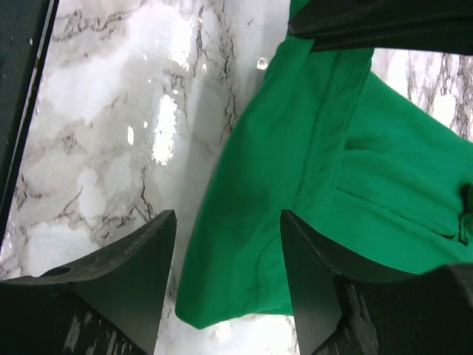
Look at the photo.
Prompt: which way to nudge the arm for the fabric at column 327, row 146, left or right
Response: Looks like right.

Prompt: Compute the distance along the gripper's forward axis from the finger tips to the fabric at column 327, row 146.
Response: Approximately 1.8 inches.

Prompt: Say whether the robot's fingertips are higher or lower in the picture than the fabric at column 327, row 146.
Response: In the picture, the robot's fingertips appear lower than the fabric at column 327, row 146.

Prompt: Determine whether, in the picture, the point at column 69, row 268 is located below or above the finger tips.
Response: In the picture, the point at column 69, row 268 is below the finger tips.

